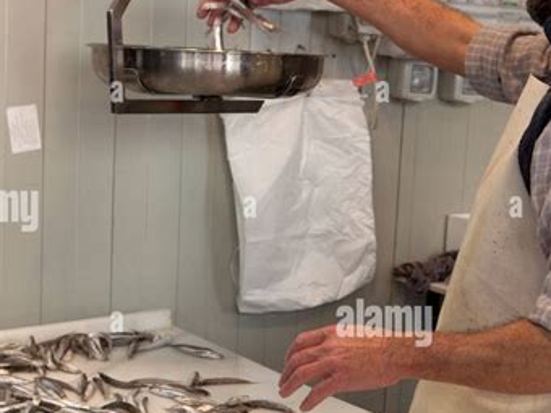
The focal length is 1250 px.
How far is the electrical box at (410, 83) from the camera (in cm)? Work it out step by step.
Edges: (388, 80), (437, 80)
True size ≈ 16.2 cm
Size in the image = 437 - 388 = 49 px
Distance = focal length × true size / size in the image = 1250 × 16.2 / 49 = 413.3 cm
